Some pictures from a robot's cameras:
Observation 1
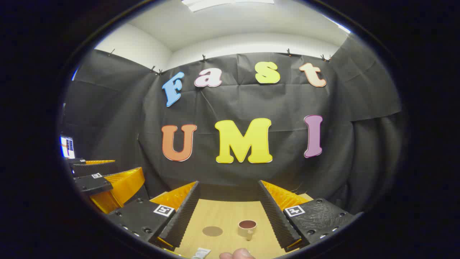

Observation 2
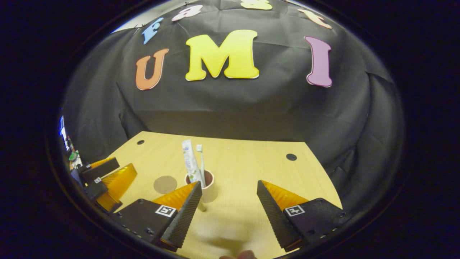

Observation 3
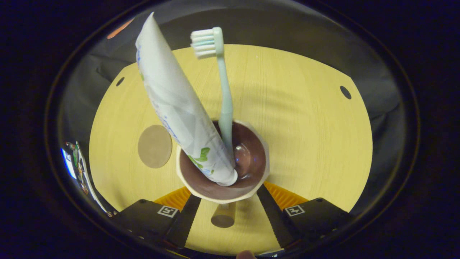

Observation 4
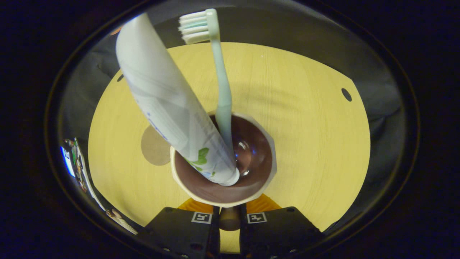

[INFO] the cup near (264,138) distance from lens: 8.6 centimetres
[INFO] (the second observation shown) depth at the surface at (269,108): 49.2 centimetres
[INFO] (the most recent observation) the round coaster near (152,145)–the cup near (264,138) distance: 21.0 centimetres
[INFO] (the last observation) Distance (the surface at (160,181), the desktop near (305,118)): 32.0 centimetres
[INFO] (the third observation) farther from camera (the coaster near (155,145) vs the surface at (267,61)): The surface at (267,61)
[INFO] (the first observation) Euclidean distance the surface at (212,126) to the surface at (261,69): 62.7 centimetres
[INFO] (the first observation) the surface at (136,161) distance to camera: 68.6 centimetres
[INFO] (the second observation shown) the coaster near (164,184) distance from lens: 32.1 centimetres
